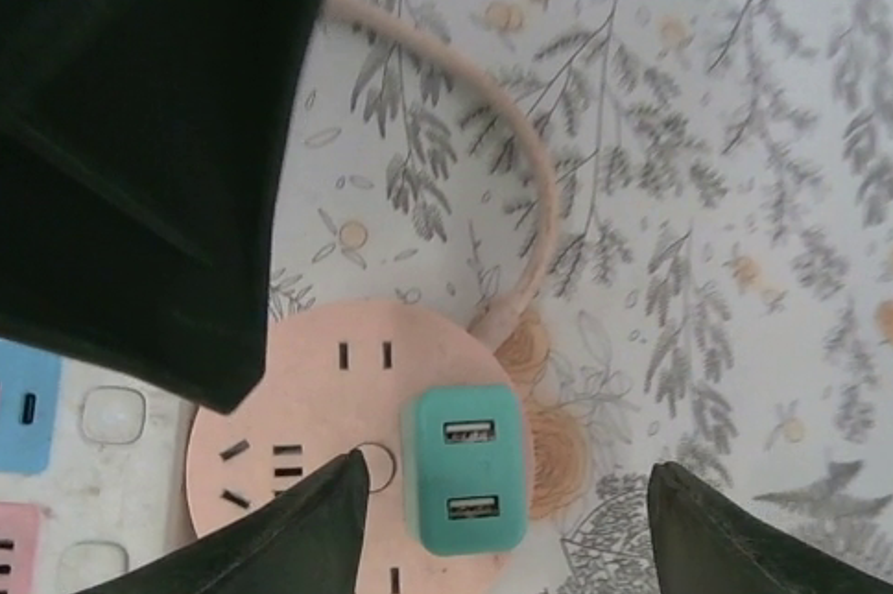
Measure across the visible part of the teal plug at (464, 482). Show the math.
Physical span ≈ 4.0 cm
Endpoints: (460, 387), (468, 554)
Apparent span = √((468 - 460)² + (554 - 387)²) = 167 px
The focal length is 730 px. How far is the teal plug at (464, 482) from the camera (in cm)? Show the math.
Distance = focal length · physical span / apparent span = 730 · 4.0 / 167 = 17.5 cm
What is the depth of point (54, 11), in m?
0.077
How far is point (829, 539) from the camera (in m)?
0.279
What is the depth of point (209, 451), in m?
0.202
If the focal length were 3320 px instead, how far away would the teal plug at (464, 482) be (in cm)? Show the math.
Distance = focal length · physical span / apparent span = 3320 · 4.0 / 167 = 79.5 cm
